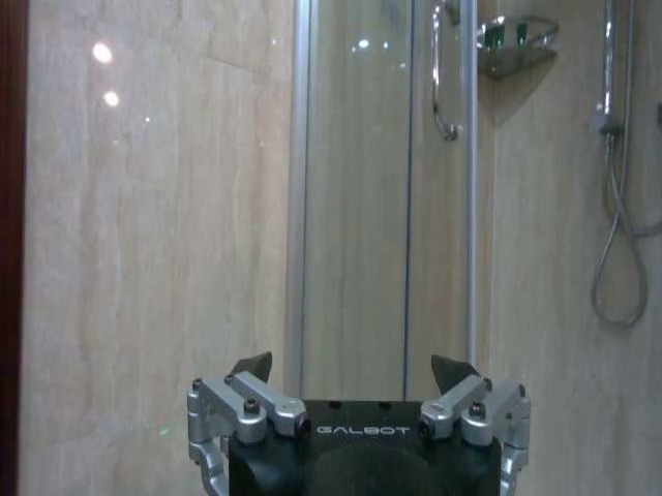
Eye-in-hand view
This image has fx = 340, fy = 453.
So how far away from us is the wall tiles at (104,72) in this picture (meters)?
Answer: 0.638 meters
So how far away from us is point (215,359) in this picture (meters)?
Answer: 0.743 meters
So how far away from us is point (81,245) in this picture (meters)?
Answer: 0.618 meters
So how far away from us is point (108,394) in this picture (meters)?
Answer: 0.640 meters
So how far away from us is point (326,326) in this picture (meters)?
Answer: 0.725 meters
